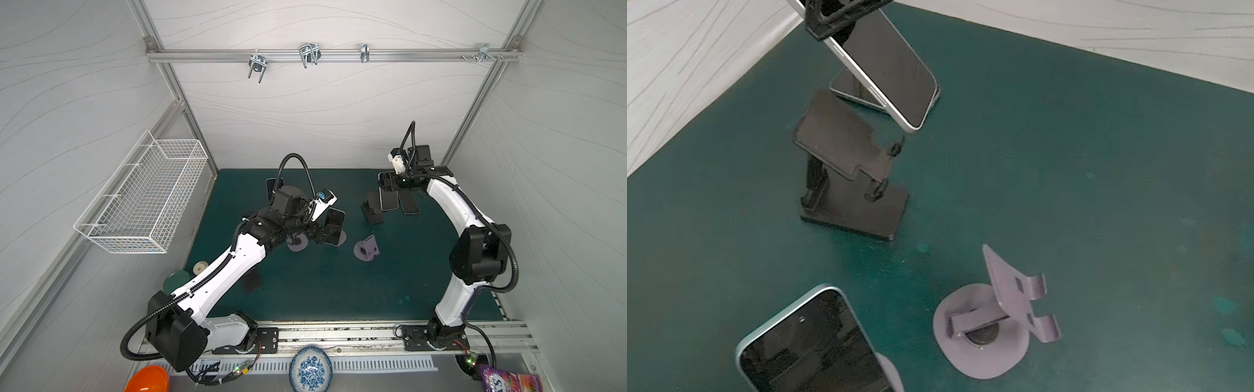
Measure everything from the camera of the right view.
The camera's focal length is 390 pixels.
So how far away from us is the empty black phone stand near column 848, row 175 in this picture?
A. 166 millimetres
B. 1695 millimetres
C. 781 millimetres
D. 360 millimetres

D.

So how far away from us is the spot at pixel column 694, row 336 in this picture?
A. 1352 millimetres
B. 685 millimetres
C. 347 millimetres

C.

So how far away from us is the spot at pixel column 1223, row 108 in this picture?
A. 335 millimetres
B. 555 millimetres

B.

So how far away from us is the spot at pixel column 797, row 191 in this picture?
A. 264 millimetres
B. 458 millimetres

B.

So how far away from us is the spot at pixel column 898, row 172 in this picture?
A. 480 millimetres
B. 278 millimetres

A.

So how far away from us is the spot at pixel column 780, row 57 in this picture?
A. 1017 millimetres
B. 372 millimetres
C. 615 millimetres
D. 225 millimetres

C.

